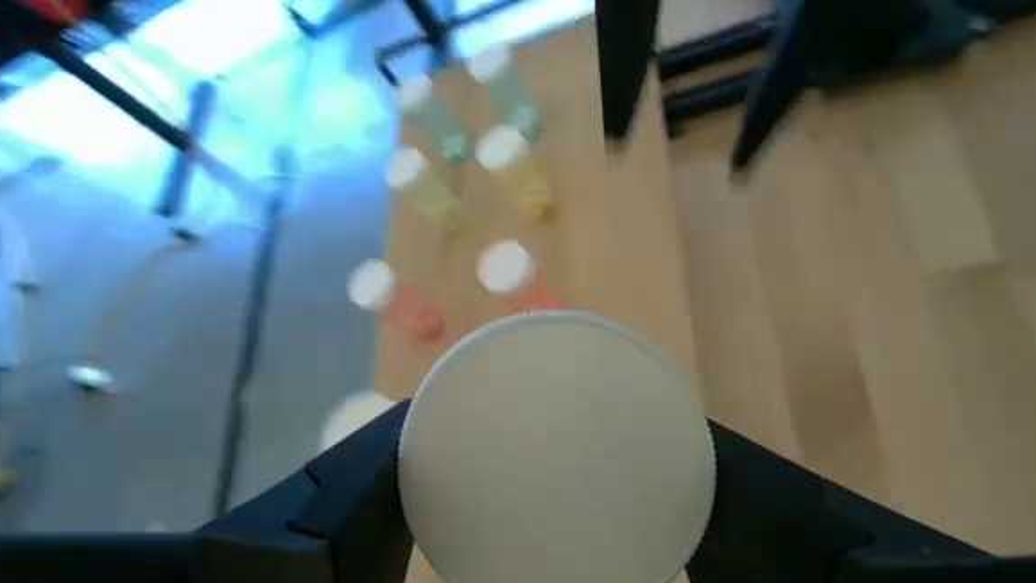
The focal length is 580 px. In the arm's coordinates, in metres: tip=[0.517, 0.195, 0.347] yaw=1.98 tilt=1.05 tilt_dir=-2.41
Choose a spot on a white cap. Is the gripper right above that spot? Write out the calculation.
White cap: at (556, 461)
Where the gripper would land: (547, 430)
Error right in the picture: about 0.006 m
Error up in the picture: about -0.011 m
Picture right, in the arm's axes = (cos(yaw), sin(yaw)) = (cos(1.98), sin(1.98)) = (-0.398, 0.917)
Picture up, in the arm's axes = (-sin(yaw), cos(yaw)) = (-0.917, -0.398)
Move = error right * picture right + error up * picture up = 0.006 * (-0.398, 0.917) + (-0.011) * (-0.917, -0.398) = (0.008, 0.010) m
New position = tip + move = (0.517, 0.195) + (0.008, 0.010) = (0.525, 0.205) m
Length of the move = sqrt(0.008^2 + 0.010^2) = 0.013 m
Lined up (within 0.02 m)? 0.013 < 0.02, so yes
